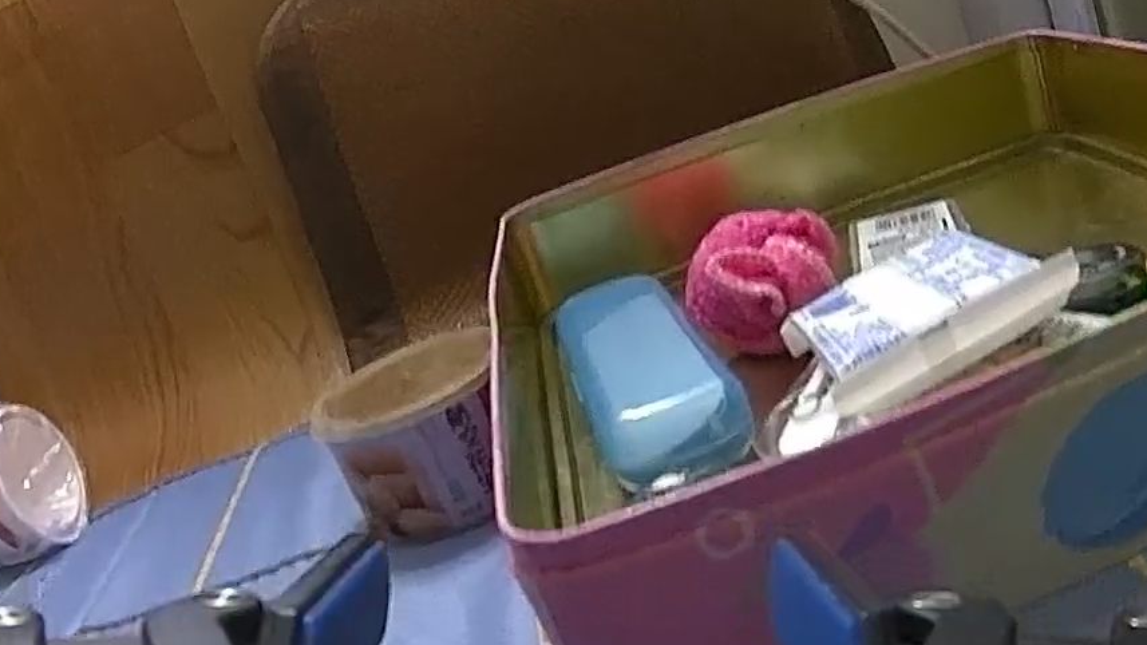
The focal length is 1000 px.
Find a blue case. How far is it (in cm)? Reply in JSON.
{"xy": [648, 383], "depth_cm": 33.7}
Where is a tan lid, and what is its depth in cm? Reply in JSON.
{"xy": [414, 384], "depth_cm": 38.5}
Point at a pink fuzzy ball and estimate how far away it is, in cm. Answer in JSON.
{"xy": [762, 269], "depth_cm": 38.2}
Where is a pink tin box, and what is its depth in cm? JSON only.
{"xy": [1003, 477], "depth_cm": 21.0}
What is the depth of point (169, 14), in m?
0.557
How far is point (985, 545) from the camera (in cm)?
21.7
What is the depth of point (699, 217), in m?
0.499
